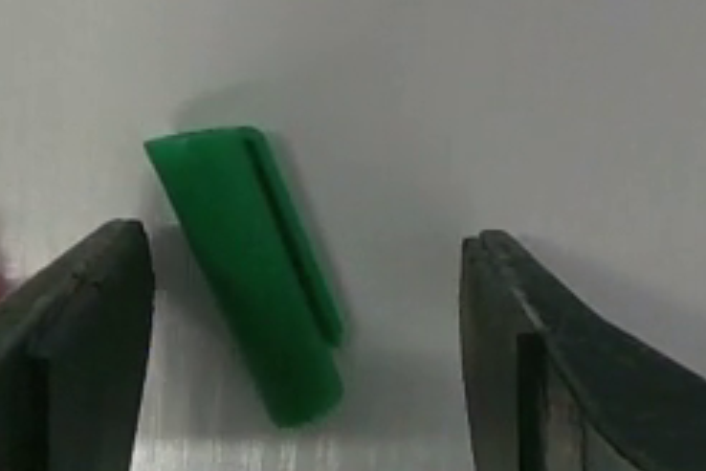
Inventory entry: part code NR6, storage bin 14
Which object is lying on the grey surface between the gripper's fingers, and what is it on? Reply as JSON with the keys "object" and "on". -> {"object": "green plastic piece", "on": "grey surface"}
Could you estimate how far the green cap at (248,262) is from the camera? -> Approx. 0.146 meters
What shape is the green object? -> It is a long, narrow, slightly tapered shape with a thin strip running along one side.
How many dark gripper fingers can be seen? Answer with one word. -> Two
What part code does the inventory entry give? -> The part code is NR6.
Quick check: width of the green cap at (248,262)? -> Approx. 0.015 meters
